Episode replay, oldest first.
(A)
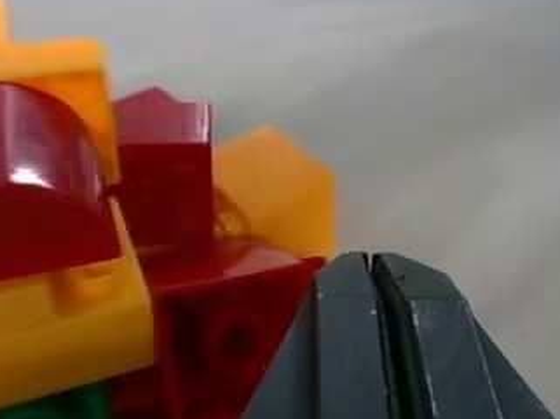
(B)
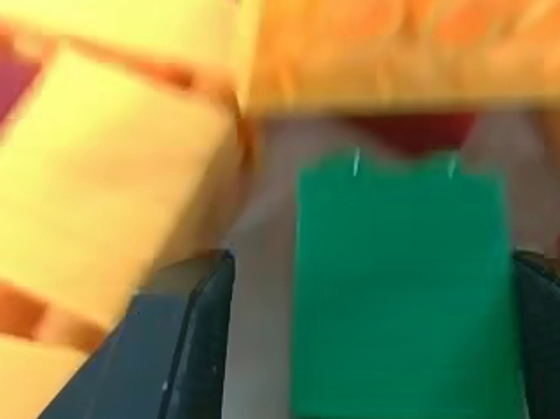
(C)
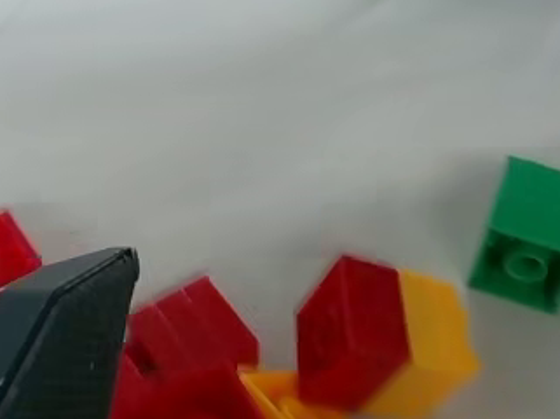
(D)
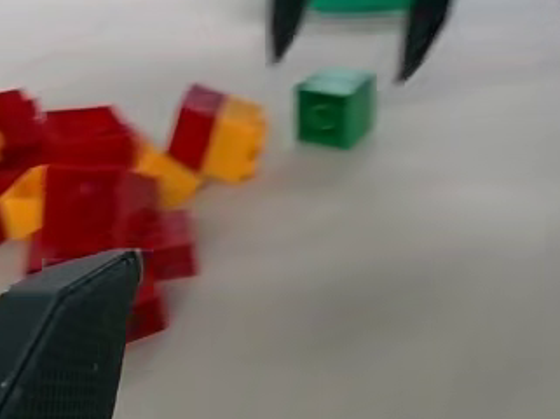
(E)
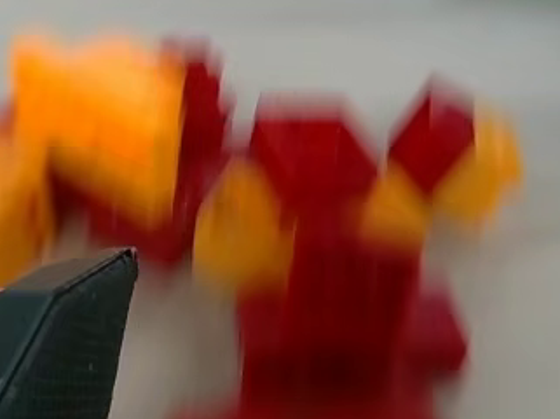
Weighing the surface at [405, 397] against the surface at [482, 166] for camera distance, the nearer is the surface at [405, 397].
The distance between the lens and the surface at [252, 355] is 16.0 centimetres.
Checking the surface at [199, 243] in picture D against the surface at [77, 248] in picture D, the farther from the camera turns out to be the surface at [199, 243] in picture D.
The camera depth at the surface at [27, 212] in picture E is 18.3 centimetres.
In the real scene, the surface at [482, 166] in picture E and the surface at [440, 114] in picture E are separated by 2.1 centimetres, point to point.
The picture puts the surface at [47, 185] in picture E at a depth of 19.2 centimetres.
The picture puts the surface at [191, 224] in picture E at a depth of 18.6 centimetres.
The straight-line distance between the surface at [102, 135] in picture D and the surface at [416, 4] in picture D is 17.5 centimetres.
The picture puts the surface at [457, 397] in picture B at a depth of 9.1 centimetres.
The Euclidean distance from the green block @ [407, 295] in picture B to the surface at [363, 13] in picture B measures 4.0 centimetres.
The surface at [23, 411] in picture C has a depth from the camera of 6.5 centimetres.
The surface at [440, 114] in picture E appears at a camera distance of 21.7 centimetres.
